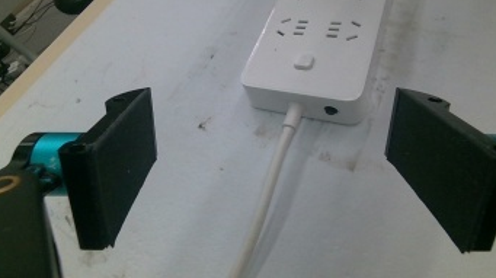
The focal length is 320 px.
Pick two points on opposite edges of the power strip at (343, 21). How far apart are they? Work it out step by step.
Actual size ≈ 8.7 cm
Endpoints: (275, 7), (381, 29)
Size in pixels = √((381 − 275)² + (29 − 7)²) = 108 px
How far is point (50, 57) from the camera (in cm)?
39.5
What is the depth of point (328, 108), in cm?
21.0
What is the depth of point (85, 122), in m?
0.30
